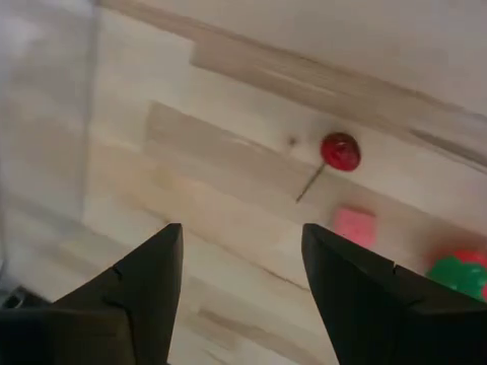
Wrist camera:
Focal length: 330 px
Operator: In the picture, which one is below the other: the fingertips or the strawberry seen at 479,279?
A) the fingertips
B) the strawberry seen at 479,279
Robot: B)
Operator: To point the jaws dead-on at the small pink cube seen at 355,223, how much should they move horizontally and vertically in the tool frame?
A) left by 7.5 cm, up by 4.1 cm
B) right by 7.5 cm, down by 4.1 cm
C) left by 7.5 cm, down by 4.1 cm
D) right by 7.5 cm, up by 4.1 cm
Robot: B)
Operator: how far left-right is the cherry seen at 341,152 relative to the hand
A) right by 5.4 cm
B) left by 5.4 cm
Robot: A)
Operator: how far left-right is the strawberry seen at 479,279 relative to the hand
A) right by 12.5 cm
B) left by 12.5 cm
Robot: A)
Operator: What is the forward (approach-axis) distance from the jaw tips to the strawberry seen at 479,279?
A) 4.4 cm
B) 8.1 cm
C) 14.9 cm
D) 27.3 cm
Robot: A)
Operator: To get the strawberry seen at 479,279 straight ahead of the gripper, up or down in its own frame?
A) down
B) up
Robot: A)
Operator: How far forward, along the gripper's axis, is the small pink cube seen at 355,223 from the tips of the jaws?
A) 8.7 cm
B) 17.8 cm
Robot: A)
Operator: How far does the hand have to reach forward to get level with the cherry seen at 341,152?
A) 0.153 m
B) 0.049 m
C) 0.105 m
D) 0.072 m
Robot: D)
